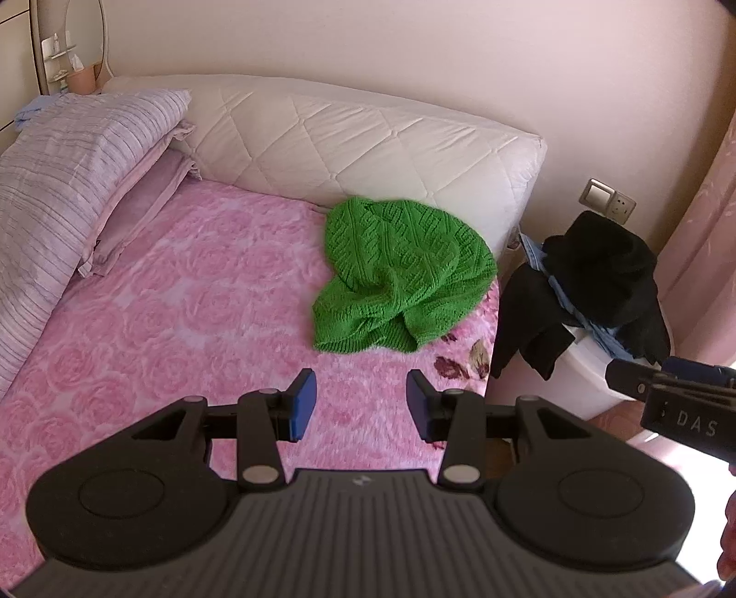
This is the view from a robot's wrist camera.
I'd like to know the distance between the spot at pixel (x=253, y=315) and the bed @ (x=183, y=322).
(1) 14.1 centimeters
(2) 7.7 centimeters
1
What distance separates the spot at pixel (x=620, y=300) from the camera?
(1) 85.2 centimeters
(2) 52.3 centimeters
2
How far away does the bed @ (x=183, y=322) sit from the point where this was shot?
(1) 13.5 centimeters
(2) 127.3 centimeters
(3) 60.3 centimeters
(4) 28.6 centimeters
3
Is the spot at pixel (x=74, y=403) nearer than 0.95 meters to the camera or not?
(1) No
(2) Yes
2
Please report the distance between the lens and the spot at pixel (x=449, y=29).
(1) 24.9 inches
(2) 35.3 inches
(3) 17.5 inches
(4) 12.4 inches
1
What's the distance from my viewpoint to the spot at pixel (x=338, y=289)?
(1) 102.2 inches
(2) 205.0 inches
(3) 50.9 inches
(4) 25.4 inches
4
